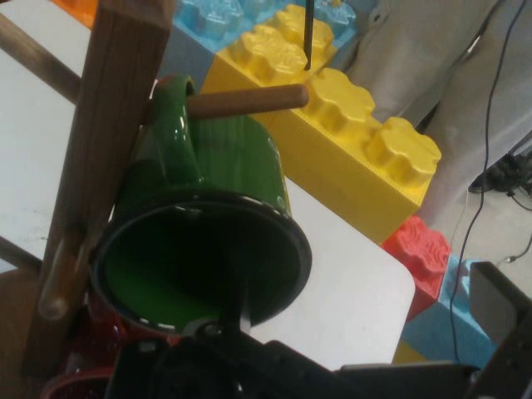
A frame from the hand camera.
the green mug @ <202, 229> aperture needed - 0.08 m
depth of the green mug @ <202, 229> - 0.27 m
